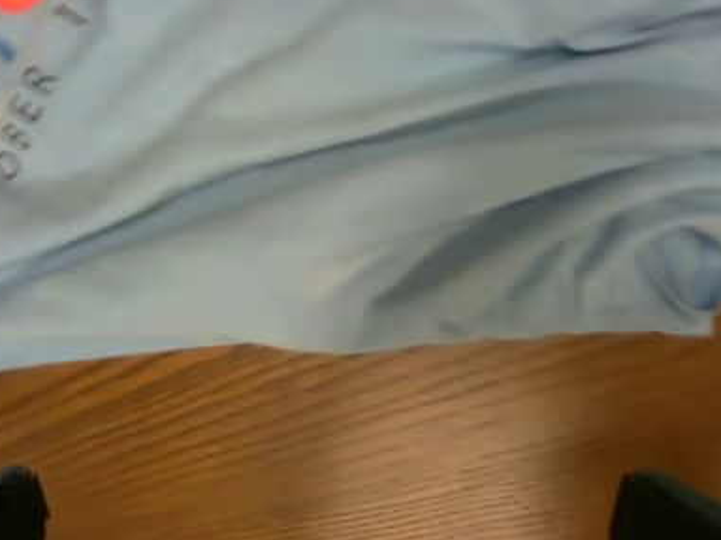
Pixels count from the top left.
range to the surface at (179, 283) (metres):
0.282
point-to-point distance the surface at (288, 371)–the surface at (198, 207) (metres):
0.095
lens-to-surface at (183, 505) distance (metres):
0.335
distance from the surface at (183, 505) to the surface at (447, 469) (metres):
0.148
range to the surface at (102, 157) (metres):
0.299
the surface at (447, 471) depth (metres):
0.315
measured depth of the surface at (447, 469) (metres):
0.315
